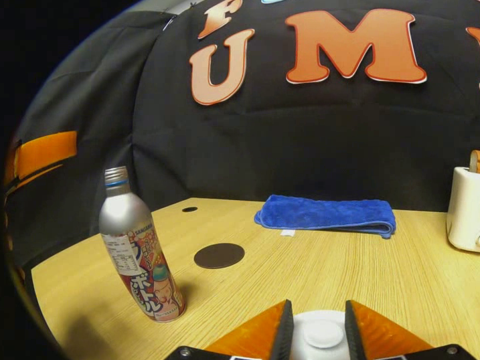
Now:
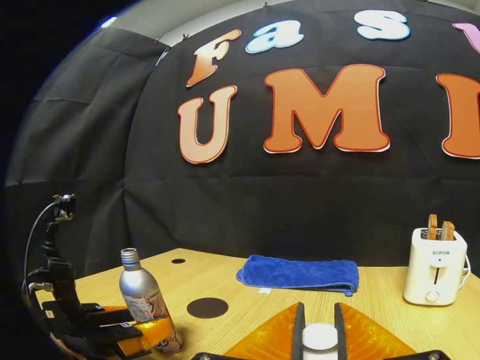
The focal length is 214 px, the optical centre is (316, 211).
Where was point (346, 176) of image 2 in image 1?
[380, 107]
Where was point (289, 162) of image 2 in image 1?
[315, 95]
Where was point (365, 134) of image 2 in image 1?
[399, 66]
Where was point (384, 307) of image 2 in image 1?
[429, 252]
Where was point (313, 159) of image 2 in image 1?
[342, 90]
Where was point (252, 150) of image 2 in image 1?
[272, 85]
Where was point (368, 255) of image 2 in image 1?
[402, 197]
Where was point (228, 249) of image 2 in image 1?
[246, 194]
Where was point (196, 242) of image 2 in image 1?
[211, 189]
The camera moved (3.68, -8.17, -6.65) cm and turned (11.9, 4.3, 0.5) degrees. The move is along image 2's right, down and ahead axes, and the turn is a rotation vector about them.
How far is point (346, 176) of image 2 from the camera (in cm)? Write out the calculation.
In image 1: (380, 107)
Lens distortion: too large to triangulate
Depth ~ 59.4 cm
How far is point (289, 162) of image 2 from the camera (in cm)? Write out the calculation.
In image 1: (315, 95)
Lens distortion: too large to triangulate
Depth ~ 62.5 cm
